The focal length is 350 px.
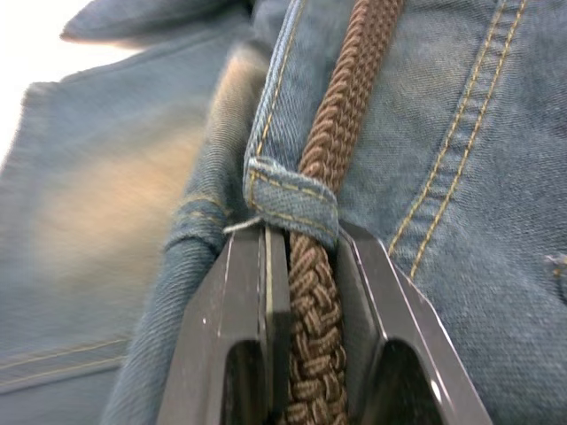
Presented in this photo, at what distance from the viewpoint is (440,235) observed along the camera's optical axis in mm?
94

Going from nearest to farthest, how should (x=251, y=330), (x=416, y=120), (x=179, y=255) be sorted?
(x=251, y=330) → (x=179, y=255) → (x=416, y=120)

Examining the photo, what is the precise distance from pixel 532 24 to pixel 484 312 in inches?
4.47

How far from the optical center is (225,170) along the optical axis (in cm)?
9.7

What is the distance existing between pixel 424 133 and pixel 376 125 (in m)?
0.016

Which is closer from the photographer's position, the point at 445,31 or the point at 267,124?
the point at 267,124

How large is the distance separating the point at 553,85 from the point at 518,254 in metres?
0.066

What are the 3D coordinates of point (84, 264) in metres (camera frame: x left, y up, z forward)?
(0.089, -0.024, 0.156)

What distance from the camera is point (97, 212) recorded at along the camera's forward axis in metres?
0.175

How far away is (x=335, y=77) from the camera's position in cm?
10.5

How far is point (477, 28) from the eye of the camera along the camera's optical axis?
0.131 meters

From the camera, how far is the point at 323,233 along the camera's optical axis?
0.242 feet

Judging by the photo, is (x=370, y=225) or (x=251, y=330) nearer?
(x=251, y=330)

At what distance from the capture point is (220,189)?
94 mm

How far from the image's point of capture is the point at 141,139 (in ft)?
0.651

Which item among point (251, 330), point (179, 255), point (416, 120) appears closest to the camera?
point (251, 330)

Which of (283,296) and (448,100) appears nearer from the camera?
(283,296)

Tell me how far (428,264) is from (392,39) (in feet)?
0.293

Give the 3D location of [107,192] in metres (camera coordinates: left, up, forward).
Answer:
(0.092, 0.010, 0.182)

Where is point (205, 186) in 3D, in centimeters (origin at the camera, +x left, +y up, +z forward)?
(2.1, 0.7, 9.6)

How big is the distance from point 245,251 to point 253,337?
0.018 meters

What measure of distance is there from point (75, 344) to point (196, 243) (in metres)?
0.087

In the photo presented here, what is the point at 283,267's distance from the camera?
0.213 ft
